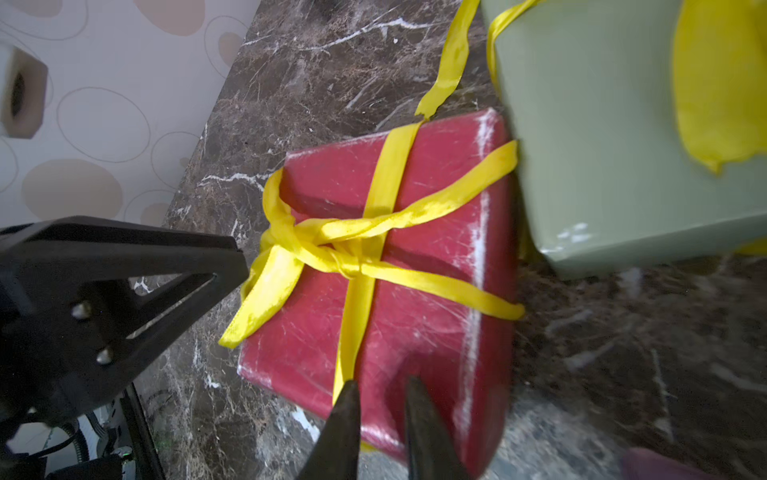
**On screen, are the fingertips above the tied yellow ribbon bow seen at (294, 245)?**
no

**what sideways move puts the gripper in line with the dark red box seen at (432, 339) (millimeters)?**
19 to the right

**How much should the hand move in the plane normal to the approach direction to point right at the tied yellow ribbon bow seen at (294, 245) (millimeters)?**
41 to the left; 30 up

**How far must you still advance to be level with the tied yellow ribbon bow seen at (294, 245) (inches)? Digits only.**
1.8

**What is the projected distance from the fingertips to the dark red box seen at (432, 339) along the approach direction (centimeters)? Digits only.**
1.1

